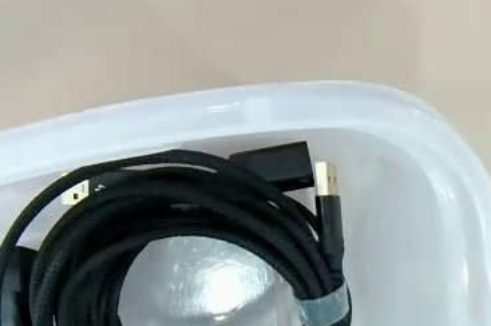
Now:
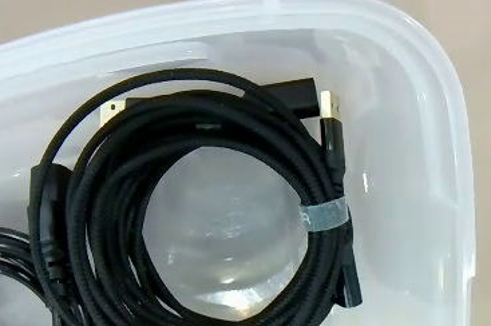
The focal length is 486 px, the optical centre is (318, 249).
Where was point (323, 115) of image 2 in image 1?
[318, 191]
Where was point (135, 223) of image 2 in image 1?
[110, 304]
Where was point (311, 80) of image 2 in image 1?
[303, 145]
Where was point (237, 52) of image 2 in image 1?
hidden
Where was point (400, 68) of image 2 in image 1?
[423, 182]
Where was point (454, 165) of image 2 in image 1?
[482, 292]
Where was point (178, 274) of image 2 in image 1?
out of view
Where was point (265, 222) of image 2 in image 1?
[254, 295]
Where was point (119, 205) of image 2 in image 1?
[90, 292]
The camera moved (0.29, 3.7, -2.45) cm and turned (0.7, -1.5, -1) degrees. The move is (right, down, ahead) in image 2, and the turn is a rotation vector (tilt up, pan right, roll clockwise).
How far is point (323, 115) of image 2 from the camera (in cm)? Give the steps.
Same point in image 1: (318, 191)
Lens distortion: small
With the camera's turn undone = (318, 191) rotated by (-0.7, 1.5, 1) degrees = (332, 197)
Shift in y = 197 - 115 = 82 px
Pixels from centre = 197 - 249 = -52 px
Depth = (focal length × move down - pixels from centre × move ahead) / shift = (486 × 3.7 - (-52) × (-2.45)) / 82 = (1798.2 - 127.4) / 82 = 1670.8 / 82 = 20.4 cm
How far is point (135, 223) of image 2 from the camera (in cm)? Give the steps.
Same point in image 1: (110, 304)
Lens distortion: too large to triangulate
Depth by eye ≈ 21.1 cm
